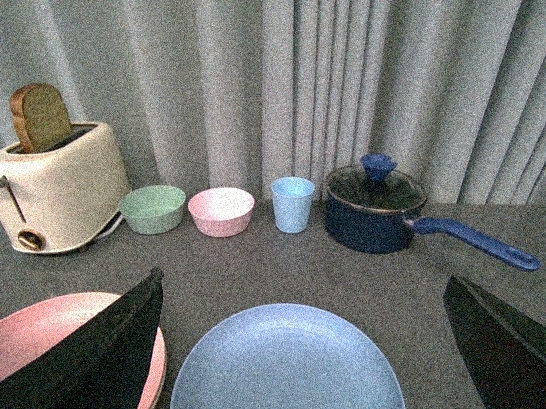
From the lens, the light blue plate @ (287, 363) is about 379 millimetres away.
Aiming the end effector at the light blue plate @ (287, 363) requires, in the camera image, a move down.
